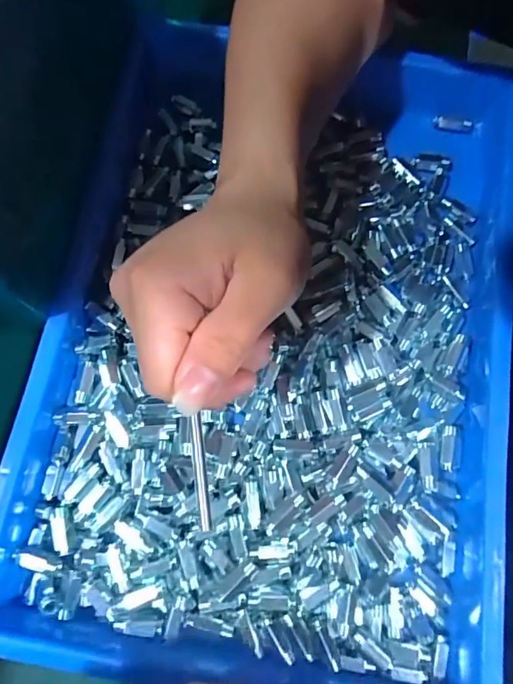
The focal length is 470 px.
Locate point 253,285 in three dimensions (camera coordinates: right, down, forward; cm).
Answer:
(-0.1, -2.3, 18.9)

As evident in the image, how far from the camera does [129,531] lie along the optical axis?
0.28 metres

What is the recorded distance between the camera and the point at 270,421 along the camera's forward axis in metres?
0.31

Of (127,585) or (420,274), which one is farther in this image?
(420,274)

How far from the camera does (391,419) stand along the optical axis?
0.990ft

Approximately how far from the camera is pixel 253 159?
23.8 cm

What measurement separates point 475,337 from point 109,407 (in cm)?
25.0

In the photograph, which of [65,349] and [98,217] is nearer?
[65,349]

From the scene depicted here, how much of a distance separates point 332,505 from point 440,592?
85 millimetres

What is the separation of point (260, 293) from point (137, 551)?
18.5 centimetres

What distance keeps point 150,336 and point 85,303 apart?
142 mm

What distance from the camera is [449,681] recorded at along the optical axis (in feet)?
0.88

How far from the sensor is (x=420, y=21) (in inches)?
12.34

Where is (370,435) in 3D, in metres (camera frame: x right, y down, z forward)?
(0.073, 0.060, 0.301)

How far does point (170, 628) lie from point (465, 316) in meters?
0.27

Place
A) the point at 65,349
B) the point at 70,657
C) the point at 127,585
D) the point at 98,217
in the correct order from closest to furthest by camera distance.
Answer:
1. the point at 70,657
2. the point at 127,585
3. the point at 65,349
4. the point at 98,217

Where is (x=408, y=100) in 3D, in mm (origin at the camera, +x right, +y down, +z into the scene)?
(116, -184, 360)

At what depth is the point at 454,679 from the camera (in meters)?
0.27

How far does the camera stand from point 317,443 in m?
0.30

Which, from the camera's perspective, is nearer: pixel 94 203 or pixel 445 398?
pixel 445 398

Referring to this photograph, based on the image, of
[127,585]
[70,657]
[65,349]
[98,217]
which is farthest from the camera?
[98,217]

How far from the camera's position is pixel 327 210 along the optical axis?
346 millimetres

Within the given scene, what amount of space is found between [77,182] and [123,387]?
16.1 cm
